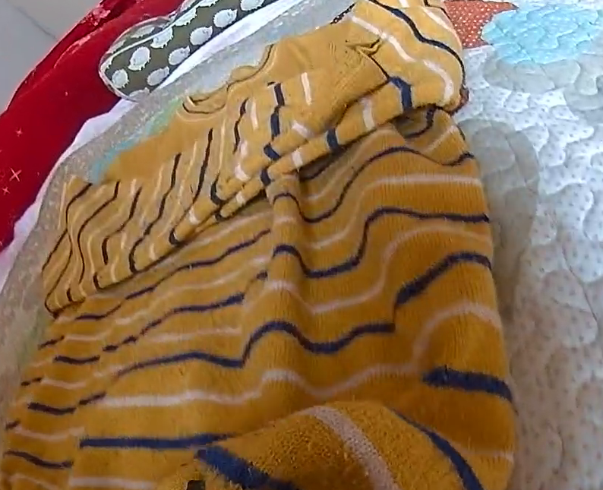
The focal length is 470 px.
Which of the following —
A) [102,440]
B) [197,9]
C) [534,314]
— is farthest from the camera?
[197,9]

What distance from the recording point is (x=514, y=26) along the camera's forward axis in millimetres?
271

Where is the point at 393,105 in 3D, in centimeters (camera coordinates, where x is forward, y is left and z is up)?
(23.3, -4.8, 7.4)

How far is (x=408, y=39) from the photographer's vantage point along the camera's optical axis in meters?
0.272

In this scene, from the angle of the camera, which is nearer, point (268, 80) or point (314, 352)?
point (314, 352)

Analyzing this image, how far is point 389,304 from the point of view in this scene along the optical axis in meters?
0.165

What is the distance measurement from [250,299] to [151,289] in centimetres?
10.5

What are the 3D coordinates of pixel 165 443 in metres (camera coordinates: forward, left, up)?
(0.182, 0.058, -0.085)

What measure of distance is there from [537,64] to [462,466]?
23.1cm

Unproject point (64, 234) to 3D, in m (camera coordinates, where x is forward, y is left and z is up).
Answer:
(0.401, 0.219, 0.019)

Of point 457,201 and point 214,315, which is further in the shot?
point 214,315

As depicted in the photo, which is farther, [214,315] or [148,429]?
[214,315]

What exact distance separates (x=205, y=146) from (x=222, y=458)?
0.294 metres

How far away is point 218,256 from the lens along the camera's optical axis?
26.2 centimetres

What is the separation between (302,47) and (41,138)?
2.095 ft

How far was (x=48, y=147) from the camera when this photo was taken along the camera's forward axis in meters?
0.810

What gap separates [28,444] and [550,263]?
11.72 inches

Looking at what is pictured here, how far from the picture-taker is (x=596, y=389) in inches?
4.66

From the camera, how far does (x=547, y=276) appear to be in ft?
0.509

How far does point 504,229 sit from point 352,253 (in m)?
0.065

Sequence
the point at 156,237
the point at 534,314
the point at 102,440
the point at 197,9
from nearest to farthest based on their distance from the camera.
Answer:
the point at 534,314 < the point at 102,440 < the point at 156,237 < the point at 197,9

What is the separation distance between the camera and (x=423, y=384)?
0.133 metres

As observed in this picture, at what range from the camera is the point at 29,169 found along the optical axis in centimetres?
78.4
